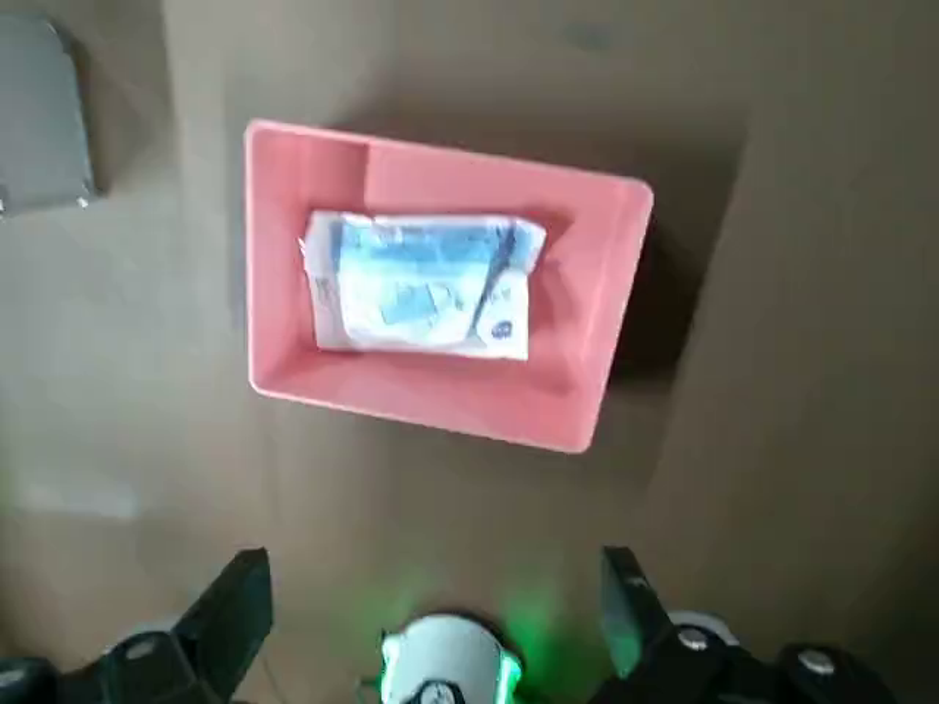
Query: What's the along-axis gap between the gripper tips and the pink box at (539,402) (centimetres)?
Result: I'd say 42.5 cm.
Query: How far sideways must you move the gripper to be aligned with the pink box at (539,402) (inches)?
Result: Roughly 3.0 in right for the pink box at (539,402).
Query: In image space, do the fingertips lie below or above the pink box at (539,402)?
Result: The fingertips appear below the pink box at (539,402) in the 2D image.
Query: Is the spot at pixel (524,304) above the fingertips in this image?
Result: Yes.
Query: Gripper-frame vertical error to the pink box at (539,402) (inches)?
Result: The up/down offset of the pink box at (539,402) from the tool axis, in the tool frame, is 1.7 in down.
